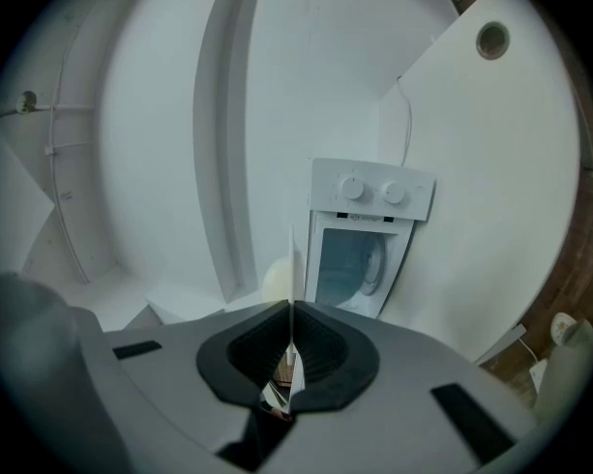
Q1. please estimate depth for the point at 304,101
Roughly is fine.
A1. 45cm, roughly.

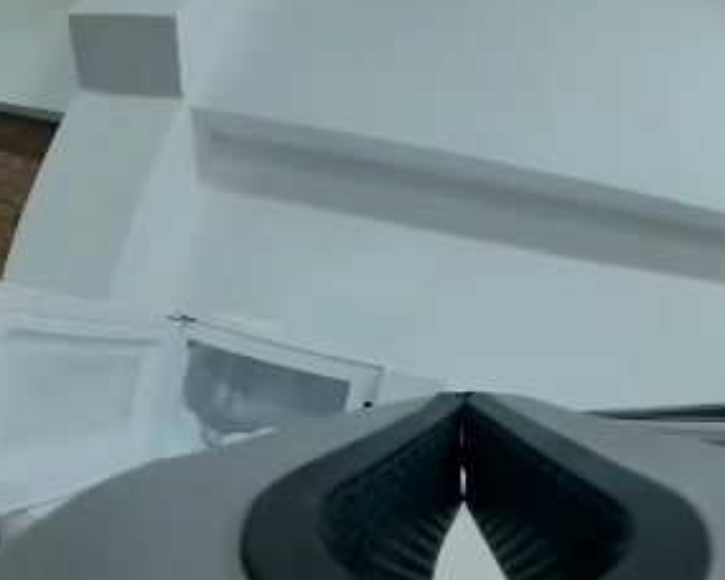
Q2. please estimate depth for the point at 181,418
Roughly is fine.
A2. 69cm, roughly.

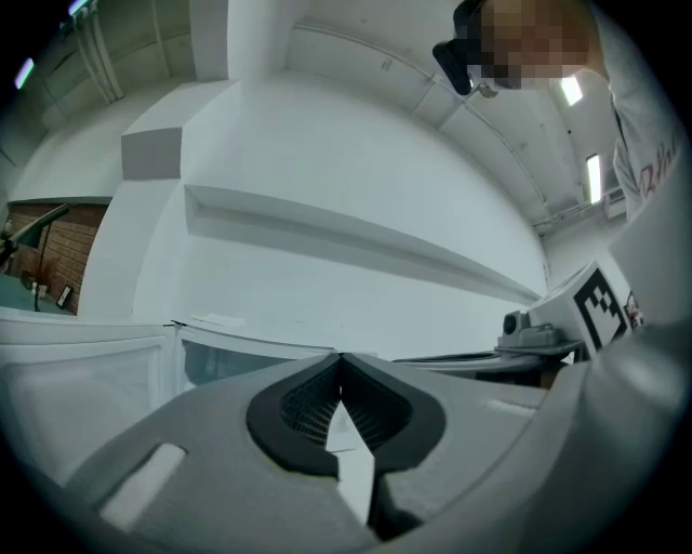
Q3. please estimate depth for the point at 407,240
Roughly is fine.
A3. 77cm, roughly.

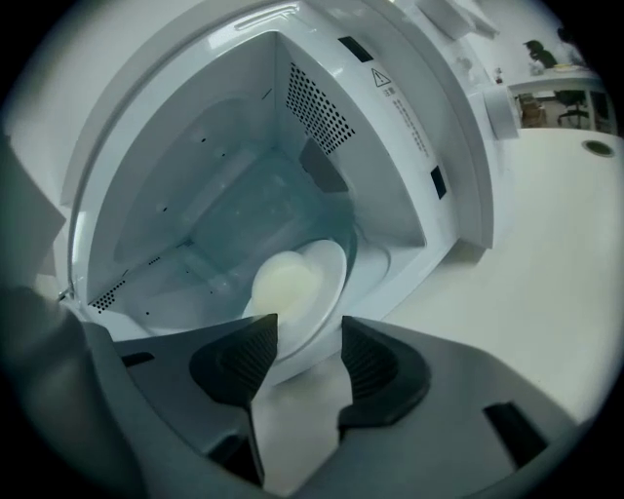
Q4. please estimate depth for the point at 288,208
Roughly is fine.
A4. 31cm, roughly.

